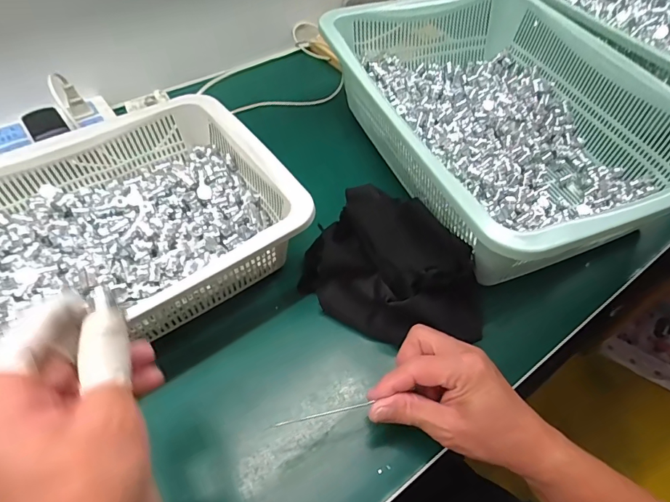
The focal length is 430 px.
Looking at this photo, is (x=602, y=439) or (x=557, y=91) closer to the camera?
(x=557, y=91)

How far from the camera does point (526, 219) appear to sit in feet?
1.52

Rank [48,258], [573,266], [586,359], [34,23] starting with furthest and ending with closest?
1. [586,359]
2. [34,23]
3. [573,266]
4. [48,258]

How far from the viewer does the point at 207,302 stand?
1.347 feet

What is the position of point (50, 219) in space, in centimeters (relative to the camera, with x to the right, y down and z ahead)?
(-27.2, -2.8, 44.3)

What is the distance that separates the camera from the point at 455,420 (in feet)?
0.97

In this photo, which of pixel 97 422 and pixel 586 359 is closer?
pixel 97 422

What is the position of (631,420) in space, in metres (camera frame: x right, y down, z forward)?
(0.912, 0.522, 1.202)

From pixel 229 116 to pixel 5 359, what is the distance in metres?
0.33

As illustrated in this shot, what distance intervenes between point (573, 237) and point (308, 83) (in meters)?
0.56

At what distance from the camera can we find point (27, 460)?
19.4 centimetres

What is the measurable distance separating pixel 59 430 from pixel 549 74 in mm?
683

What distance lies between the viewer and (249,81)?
77.4 cm

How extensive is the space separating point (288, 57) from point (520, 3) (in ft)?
1.21

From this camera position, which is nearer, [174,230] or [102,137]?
[174,230]

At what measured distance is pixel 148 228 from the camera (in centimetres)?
43.3

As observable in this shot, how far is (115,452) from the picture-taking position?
8.10 inches

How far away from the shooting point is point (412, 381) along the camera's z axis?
31.4 cm

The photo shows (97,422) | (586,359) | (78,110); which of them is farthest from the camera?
(586,359)

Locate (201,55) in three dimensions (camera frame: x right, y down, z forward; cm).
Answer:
(-23.6, -35.0, 82.8)

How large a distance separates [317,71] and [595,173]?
0.47 meters

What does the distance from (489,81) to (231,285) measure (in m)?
0.50

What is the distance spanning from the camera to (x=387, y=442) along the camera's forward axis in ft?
1.23
